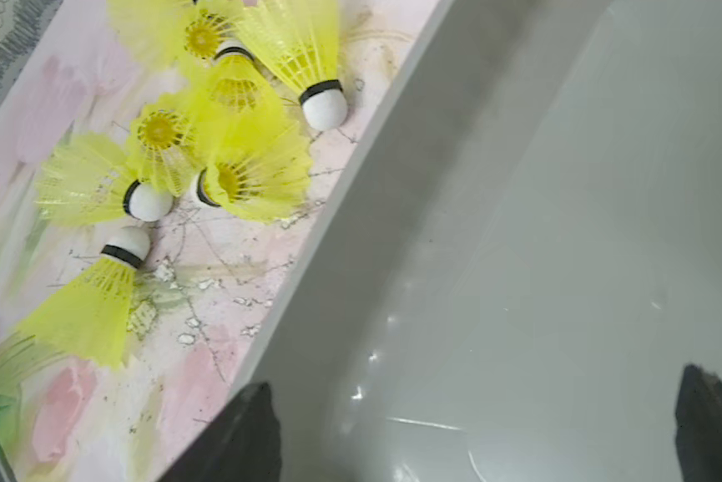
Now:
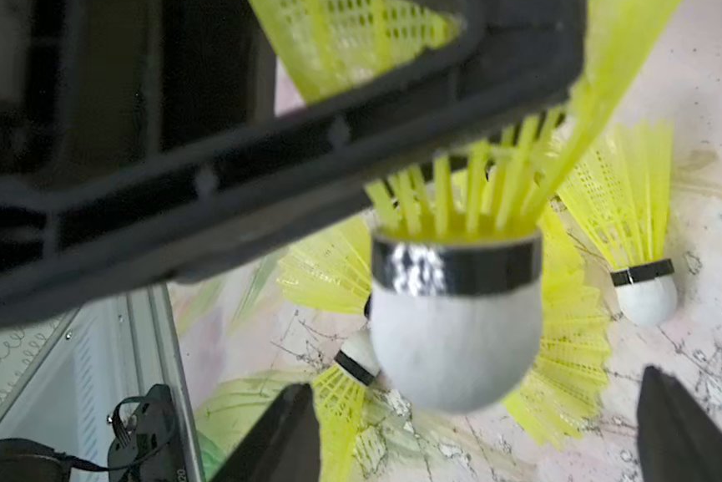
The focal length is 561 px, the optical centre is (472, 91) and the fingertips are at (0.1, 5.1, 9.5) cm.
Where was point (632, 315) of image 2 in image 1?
[318, 127]
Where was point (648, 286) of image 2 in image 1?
[319, 96]
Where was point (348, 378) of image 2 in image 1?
[114, 263]
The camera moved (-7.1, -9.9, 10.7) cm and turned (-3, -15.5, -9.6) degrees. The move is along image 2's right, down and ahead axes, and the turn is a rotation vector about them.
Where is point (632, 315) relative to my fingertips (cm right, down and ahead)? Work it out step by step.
Match in image 1: (318, 127)
Lens distortion: small
Without the rotation = (318, 127) rotated by (3, 15.5, 9.6) degrees = (472, 84)
Disparity in y = 84 - 315 = -231 px
Pixels from centre = 84 - 91 = -7 px
Depth = (focal length * move down - pixels from centre * move ahead) / disparity = (561 * (-9.9) - (-7) * 10.7) / (-231) = (-5553.9 - (-74.9)) / (-231) = -5479 / (-231) = 23.7 cm
Right of the camera ≈ 6.8 cm
Down from the camera ≈ 8.8 cm
From the fingertips = (right, down, depth) - fingertips = (6.8, 8.8, 23.7) - (0.1, 5.1, 9.5) = (6.7, 3.7, 14.2) cm
Between the fingers? no
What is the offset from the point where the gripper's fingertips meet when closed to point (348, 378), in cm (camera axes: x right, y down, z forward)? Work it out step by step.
Match in image 1: (114, 263)
Lens distortion: small
Without the rotation = (114, 263) rotated by (3, 15.5, 9.6) degrees = (285, 171)
Disparity in y = 171 - 378 = -207 px
Pixels from centre = 171 - 91 = 80 px
Depth = (focal length * move down - pixels from centre * move ahead) / disparity = (561 * (-9.9) - 80 * 10.7) / (-207) = (-5553.9 - 856) / (-207) = -6409.9 / (-207) = 31.0 cm
Right of the camera ≈ -6.9 cm
Down from the camera ≈ 14.8 cm
From the fingertips = (right, down, depth) - fingertips = (-6.9, 14.8, 31.0) - (0.1, 5.1, 9.5) = (-7.0, 9.7, 21.5) cm
Between the fingers? no
